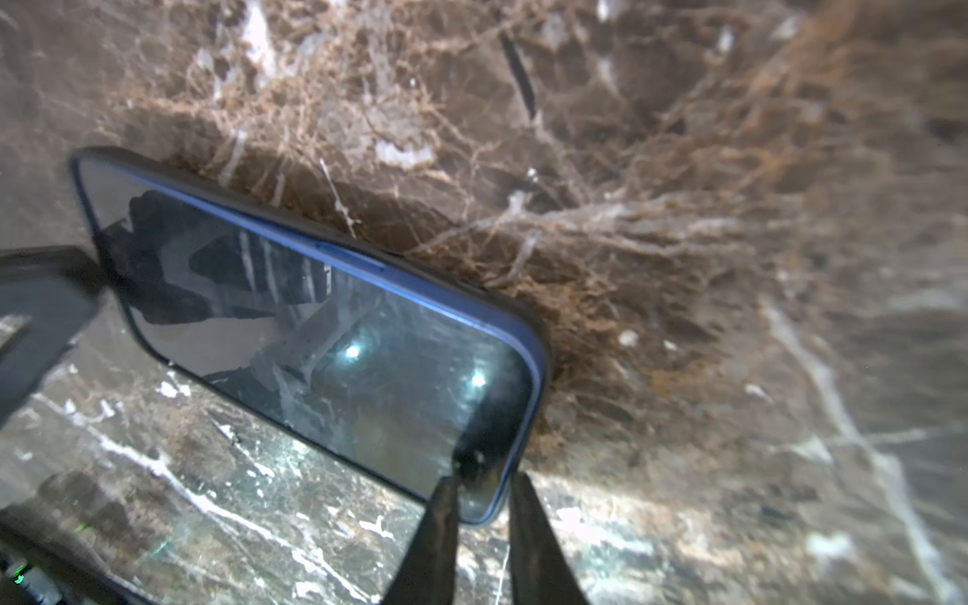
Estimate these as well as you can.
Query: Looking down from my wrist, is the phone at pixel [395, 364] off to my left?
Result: yes
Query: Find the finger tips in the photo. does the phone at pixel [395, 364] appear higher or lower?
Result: higher
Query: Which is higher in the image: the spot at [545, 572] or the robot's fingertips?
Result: the robot's fingertips
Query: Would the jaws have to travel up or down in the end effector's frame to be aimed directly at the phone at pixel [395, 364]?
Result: up
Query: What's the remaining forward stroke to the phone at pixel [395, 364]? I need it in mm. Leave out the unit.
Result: 11
